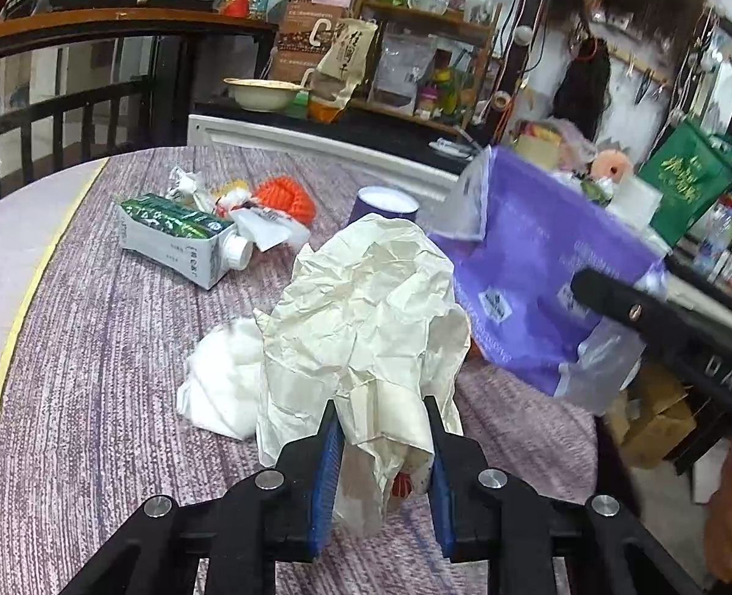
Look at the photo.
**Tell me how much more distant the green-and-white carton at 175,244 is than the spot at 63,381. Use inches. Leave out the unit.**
3.5

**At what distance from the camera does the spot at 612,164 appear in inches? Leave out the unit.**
34.6

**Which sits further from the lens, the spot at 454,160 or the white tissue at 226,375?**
spot at 454,160

